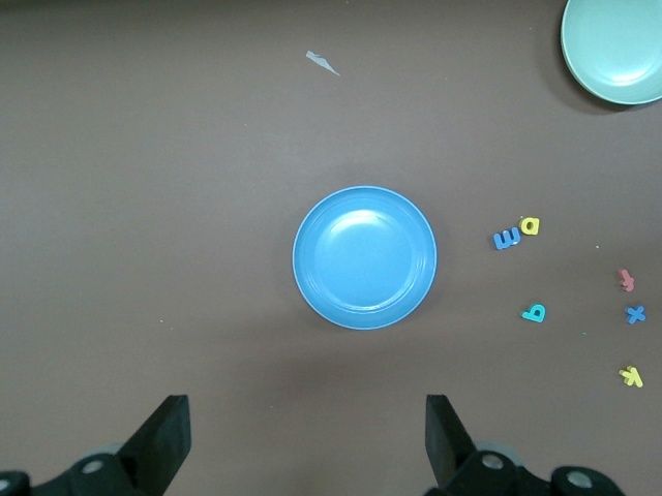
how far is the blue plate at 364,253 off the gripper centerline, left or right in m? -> 0.052 metres to the right
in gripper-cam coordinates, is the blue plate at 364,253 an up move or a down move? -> up
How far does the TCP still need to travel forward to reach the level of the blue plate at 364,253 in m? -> about 0.404 metres
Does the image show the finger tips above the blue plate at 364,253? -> no
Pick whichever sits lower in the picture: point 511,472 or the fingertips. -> point 511,472
